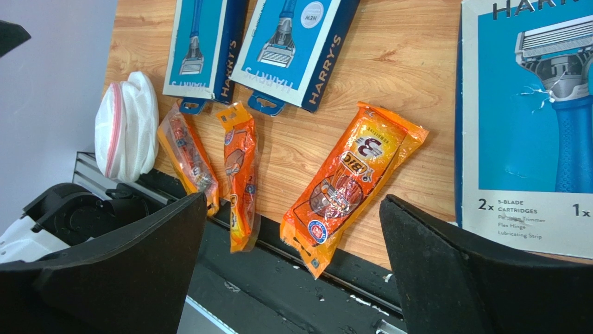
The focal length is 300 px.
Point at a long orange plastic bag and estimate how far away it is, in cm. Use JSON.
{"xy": [381, 138], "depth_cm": 27.6}
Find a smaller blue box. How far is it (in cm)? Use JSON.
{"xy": [297, 30], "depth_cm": 32.1}
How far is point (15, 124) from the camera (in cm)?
58.9
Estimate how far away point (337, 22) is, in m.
0.30
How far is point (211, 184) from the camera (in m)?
0.42
